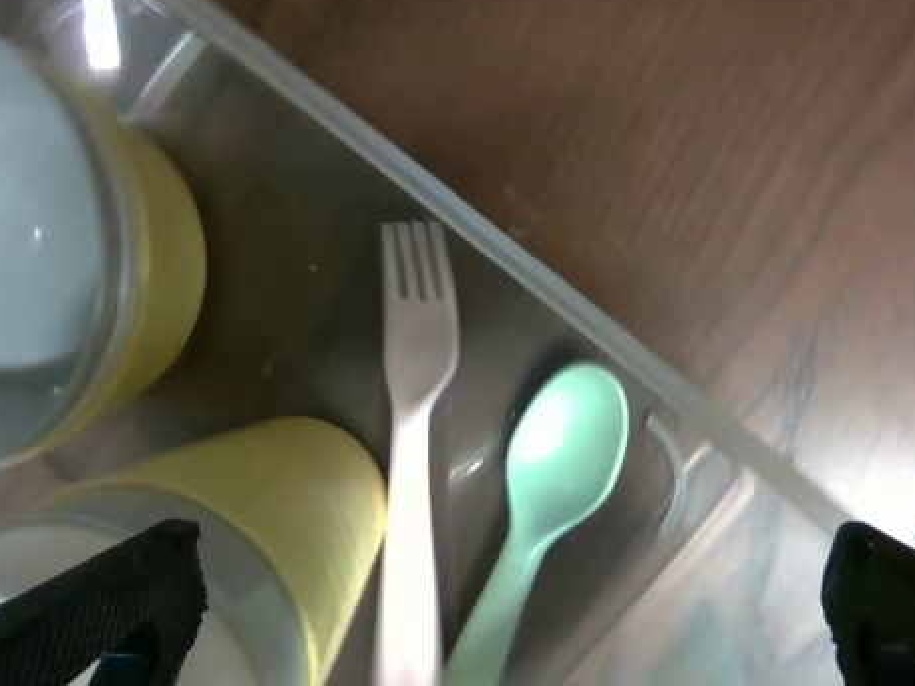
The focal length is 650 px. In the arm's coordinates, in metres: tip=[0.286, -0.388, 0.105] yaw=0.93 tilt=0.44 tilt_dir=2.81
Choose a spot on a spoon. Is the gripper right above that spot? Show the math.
Spoon: pixel (567, 446)
Where the gripper would land: (549, 426)
Gap right in the image ≈ 0.006 m
Gap up in the image ≈ -0.006 m
Image right, in the arm's axes = (cos(yaw), sin(yaw)) = (cos(0.93), sin(0.93)) = (0.598, 0.802)
Image up, in the arm's axes = (-sin(yaw), cos(yaw)) = (-0.802, 0.598)
Move = gap right × image right + gap up × image up = 0.006 × (0.598, 0.802) + (-0.006) × (-0.802, 0.598) = (0.008, 0.001) m
New position = tip + move = (0.286, -0.388) + (0.008, 0.001) = (0.294, -0.387) m
Length of the move = √(0.008² + 0.001²) = 0.008 m
Lined up (within 0.02 m)? 0.008 < 0.02, so yes
